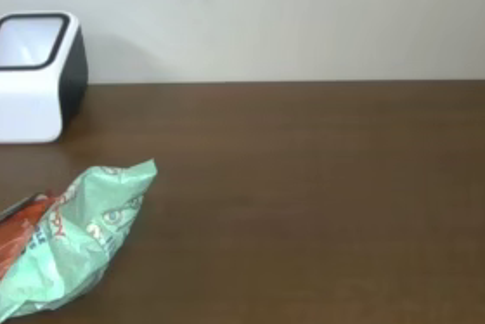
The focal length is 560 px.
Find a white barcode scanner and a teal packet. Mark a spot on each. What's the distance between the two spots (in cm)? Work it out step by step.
White barcode scanner: pixel (25, 82), depth ≈ 49.5 cm
Teal packet: pixel (82, 227), depth ≈ 32.8 cm
Gap in the image plane ≈ 15.1 cm
Depth gap = 49.5 − 32.8 = 16.7 cm
Distance = √(gap in the image plane² + depth gap²) = √(15.1² + 16.7²) = 22.5 cm
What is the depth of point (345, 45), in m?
0.616
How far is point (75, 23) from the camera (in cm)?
55.4
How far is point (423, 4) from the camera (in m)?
0.593
